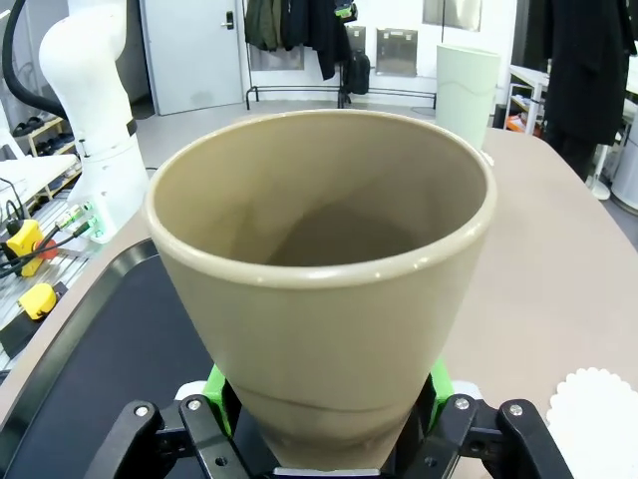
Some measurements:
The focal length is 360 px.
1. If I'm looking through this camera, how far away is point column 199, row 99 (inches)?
Approximately 147.5 in.
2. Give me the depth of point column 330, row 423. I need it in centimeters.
I'd estimate 8.6 cm.
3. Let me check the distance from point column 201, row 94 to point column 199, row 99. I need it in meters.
0.067 m or so.
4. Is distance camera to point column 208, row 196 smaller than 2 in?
no
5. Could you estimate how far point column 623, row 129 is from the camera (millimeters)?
Roughly 2064 mm.
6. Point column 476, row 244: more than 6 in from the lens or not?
no
